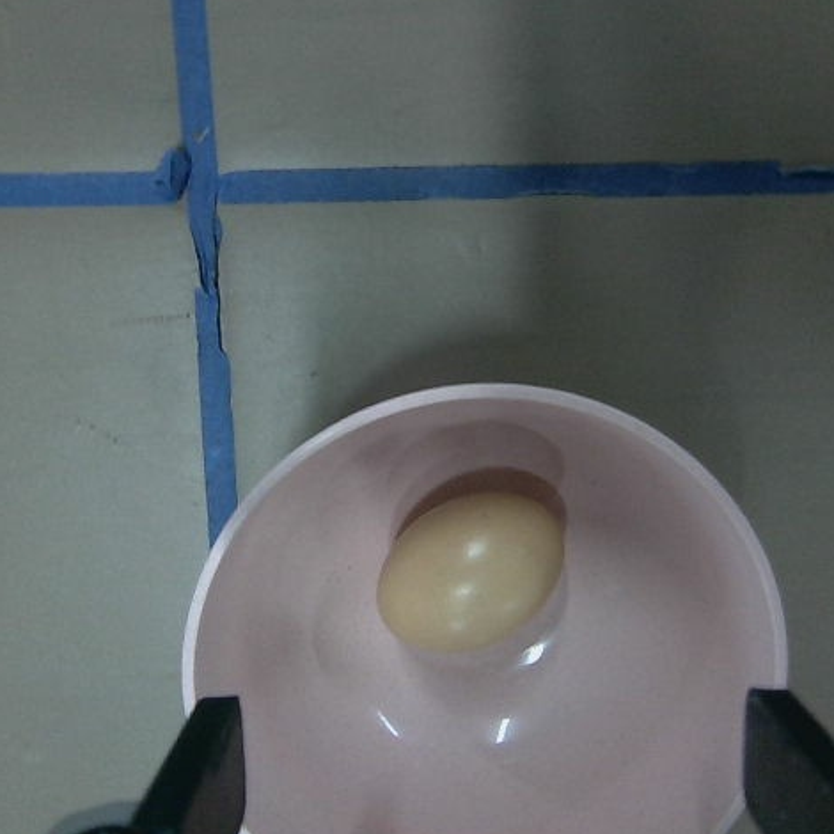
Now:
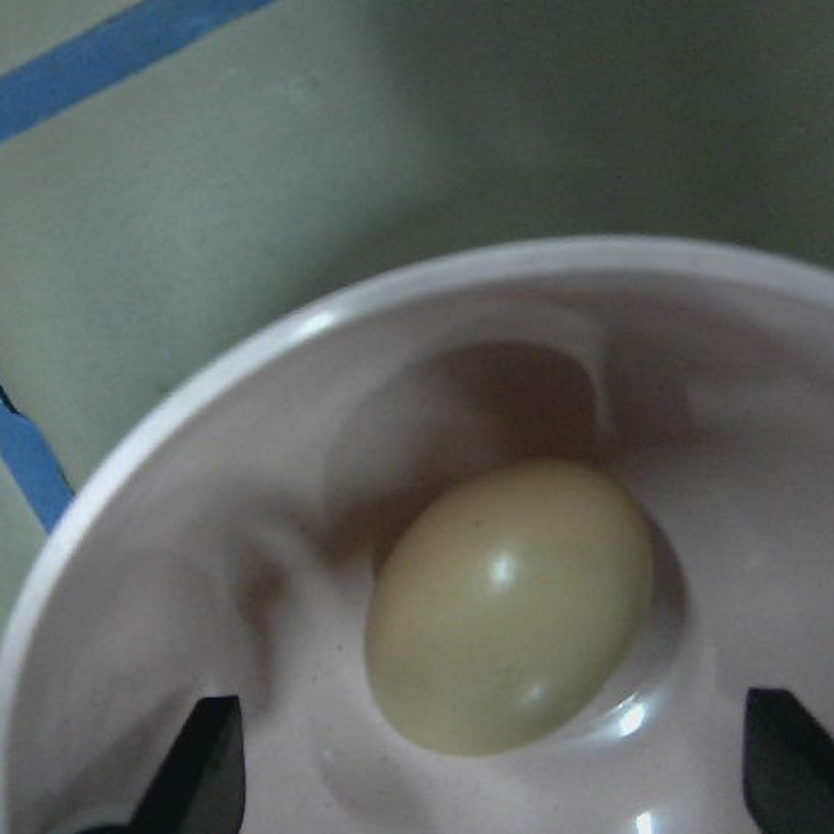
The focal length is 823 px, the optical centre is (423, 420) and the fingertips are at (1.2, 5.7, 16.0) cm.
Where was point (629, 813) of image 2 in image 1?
[492, 714]
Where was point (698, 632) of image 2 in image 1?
[568, 624]
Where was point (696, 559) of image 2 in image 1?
[584, 586]
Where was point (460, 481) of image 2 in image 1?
[477, 491]
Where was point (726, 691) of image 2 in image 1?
[577, 662]
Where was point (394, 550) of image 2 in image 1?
[425, 514]
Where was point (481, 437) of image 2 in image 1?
[496, 472]
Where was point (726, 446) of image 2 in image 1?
[617, 529]
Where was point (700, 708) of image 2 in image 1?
[558, 667]
